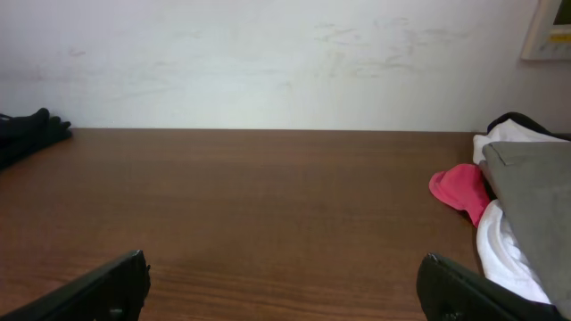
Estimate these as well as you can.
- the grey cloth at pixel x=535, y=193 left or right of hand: Right
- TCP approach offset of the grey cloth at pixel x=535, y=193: 21.6 cm
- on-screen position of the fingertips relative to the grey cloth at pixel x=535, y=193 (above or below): Below
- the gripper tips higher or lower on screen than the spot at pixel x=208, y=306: Higher
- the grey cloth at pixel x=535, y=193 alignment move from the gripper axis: Right 29.1 cm and down 10.2 cm
